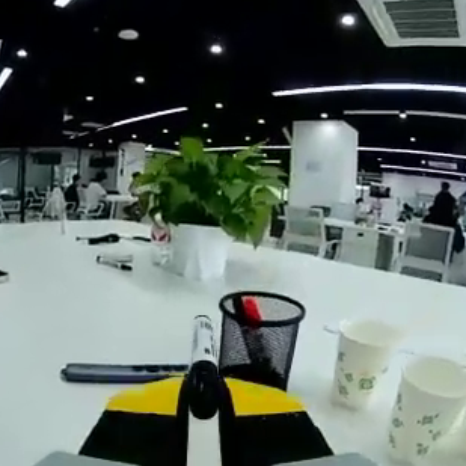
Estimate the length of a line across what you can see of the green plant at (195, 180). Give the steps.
True size ≈ 32.9 cm
Edges: (147, 168), (279, 201)
Apparent size = √((279 − 147)² + (201 − 168)²) = 136 px
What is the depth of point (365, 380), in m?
0.257
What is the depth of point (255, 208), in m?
0.727
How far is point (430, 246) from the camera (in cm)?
207.2
